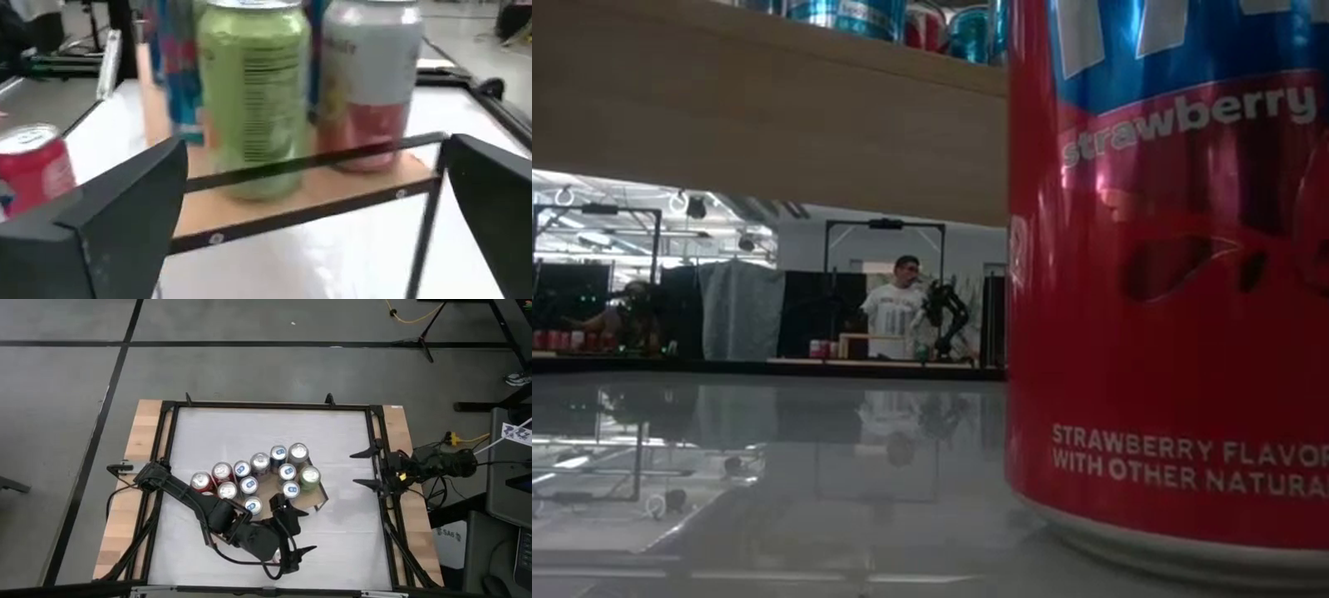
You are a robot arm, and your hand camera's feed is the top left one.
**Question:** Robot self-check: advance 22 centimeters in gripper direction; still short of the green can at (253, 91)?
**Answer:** no

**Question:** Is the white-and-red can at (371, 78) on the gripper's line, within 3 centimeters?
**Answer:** no

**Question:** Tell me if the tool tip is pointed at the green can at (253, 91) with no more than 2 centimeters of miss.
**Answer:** no

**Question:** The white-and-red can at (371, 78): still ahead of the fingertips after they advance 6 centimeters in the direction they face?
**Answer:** yes

